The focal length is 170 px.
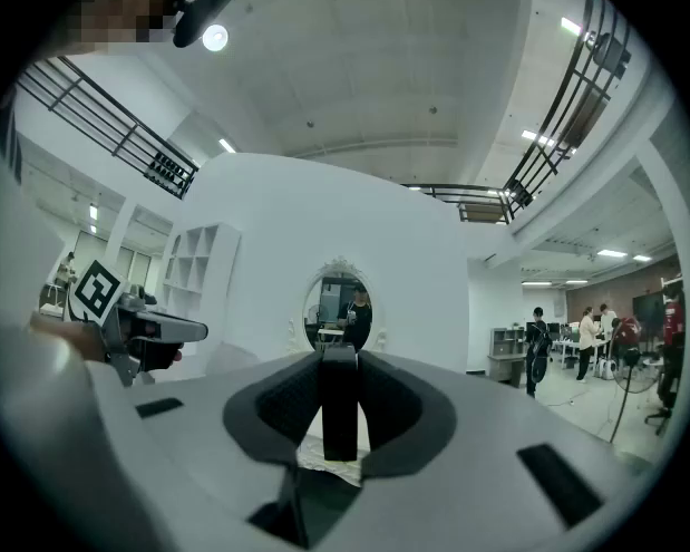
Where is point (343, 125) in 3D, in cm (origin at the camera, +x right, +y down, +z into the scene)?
(-0.6, -420.1, 372.6)

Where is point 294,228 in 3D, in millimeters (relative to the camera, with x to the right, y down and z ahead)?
(-417, -399, 1331)

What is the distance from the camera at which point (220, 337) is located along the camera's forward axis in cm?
123.9

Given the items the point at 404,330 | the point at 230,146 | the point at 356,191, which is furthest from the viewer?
the point at 230,146

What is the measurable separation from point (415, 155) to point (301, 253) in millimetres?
5210

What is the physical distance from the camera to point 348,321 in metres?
1.06

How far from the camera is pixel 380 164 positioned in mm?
4803

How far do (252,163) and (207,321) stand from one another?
1990mm

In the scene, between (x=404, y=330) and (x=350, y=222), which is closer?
(x=404, y=330)

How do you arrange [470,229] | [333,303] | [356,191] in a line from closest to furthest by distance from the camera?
1. [333,303]
2. [356,191]
3. [470,229]

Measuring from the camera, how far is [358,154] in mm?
4592

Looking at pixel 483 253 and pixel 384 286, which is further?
pixel 483 253

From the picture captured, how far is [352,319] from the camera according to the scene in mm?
1054

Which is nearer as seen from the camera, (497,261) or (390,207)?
(390,207)

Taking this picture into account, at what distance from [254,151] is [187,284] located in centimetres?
522.6

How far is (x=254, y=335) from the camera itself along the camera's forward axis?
3.867 feet

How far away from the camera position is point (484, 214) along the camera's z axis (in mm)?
2614

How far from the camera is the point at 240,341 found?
1195mm

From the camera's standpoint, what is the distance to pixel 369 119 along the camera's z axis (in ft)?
11.42

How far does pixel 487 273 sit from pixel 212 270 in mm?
5287

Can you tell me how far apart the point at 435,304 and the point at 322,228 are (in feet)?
3.14

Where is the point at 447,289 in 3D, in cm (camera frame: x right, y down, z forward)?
(63.7, 8.6, 95.6)

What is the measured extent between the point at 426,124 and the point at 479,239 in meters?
3.29
